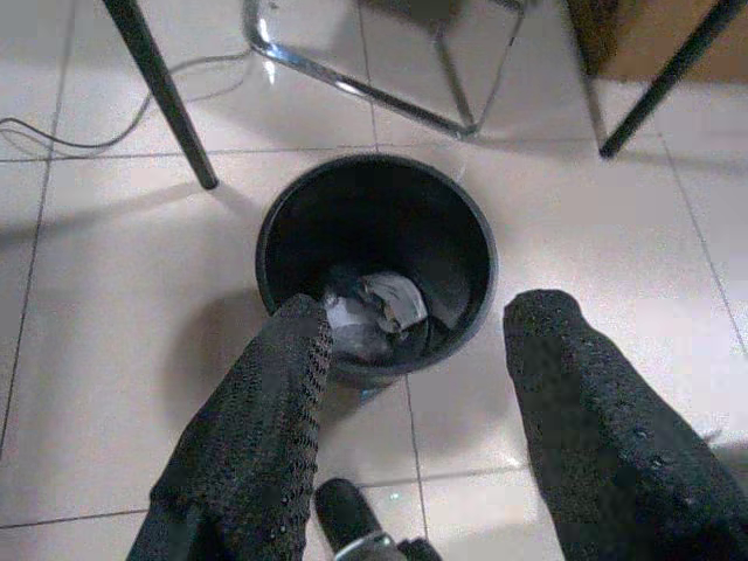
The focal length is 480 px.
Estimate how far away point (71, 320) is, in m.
0.676
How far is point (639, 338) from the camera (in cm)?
73.3
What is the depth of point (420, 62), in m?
0.876
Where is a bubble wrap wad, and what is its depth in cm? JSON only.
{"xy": [635, 487], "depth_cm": 5.8}
